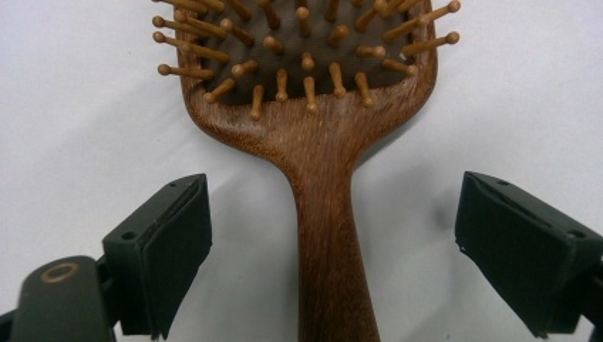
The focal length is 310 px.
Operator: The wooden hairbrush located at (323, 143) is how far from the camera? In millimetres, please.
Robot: 95 mm
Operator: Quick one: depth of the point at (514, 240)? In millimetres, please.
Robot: 68 mm
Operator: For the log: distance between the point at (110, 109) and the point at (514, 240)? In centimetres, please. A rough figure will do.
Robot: 13 cm
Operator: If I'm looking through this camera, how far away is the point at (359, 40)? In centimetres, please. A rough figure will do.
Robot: 9 cm
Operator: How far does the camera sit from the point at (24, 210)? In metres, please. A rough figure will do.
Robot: 0.11 m
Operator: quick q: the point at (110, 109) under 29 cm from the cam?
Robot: yes
